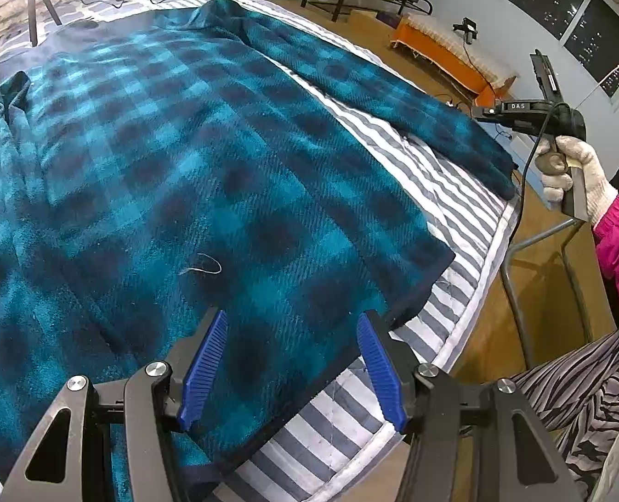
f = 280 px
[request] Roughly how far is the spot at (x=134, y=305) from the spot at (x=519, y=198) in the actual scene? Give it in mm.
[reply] about 481 millimeters
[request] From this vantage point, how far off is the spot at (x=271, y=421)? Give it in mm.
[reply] about 132 millimeters
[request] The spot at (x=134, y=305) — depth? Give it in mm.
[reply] about 132 millimeters
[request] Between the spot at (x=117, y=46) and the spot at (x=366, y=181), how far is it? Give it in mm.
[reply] about 392 millimeters
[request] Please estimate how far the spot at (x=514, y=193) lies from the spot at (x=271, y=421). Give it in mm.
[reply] about 407 millimeters
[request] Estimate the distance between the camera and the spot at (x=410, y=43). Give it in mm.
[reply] about 1412 millimeters
